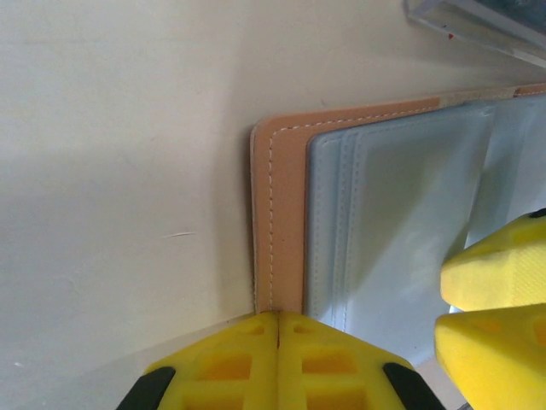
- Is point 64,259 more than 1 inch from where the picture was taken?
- Yes
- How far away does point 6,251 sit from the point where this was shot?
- Approx. 2.2 inches
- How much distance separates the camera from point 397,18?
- Approx. 3.3 inches
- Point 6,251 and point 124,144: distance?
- Approx. 1.0 inches
